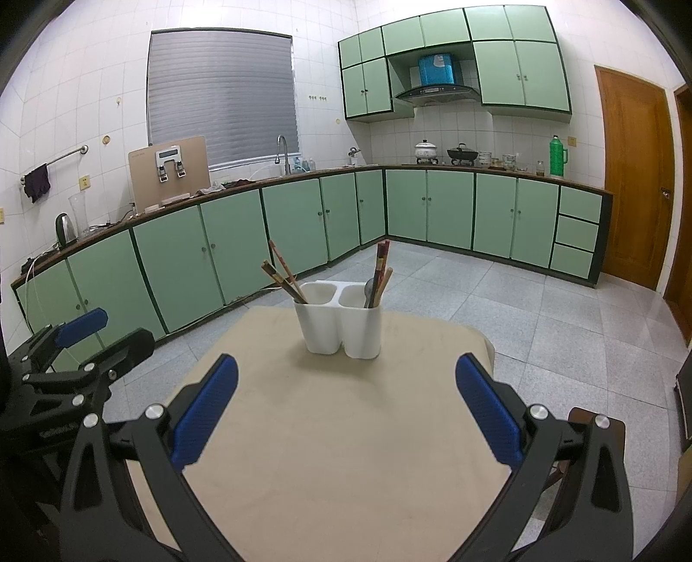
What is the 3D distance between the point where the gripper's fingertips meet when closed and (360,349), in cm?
34.2

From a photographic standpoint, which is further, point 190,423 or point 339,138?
point 339,138

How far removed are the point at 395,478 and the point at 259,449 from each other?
0.191 metres

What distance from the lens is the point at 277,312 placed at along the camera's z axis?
2.090 feet

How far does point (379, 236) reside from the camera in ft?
8.606

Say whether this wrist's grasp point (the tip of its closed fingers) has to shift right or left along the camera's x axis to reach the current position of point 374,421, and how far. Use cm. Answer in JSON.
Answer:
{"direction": "right", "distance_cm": 3.9}

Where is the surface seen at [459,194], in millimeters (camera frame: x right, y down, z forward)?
(943, -755, 2012)

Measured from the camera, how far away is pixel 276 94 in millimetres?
1906

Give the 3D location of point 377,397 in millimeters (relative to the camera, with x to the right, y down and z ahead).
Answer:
(48, 179, 390)

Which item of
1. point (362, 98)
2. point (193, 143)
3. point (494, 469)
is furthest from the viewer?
point (362, 98)

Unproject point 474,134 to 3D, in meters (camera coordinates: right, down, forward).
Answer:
(1.246, -1.465, 2.080)

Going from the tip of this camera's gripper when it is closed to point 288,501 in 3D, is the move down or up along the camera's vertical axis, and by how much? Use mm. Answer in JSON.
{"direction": "down", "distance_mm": 229}

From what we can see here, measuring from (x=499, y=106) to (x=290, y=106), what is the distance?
1859mm

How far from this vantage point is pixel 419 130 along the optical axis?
245.4 centimetres

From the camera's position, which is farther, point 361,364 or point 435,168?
point 435,168

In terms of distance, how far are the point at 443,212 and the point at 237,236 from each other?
170.8 cm

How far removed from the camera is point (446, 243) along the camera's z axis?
90.31 inches

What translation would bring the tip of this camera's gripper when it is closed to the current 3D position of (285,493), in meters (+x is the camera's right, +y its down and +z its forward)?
(-0.078, 0.225, 0.118)

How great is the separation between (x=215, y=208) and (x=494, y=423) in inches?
64.67

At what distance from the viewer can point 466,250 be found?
7.153ft

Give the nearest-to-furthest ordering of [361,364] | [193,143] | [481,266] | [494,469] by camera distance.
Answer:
[494,469] < [361,364] < [193,143] < [481,266]

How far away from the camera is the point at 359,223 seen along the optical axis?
234.9 centimetres

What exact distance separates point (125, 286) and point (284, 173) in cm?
167.4

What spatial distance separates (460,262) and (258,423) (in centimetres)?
205.2

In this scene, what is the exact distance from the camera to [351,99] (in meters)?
2.383

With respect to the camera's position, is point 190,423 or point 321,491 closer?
point 190,423

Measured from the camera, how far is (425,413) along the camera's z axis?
0.349m
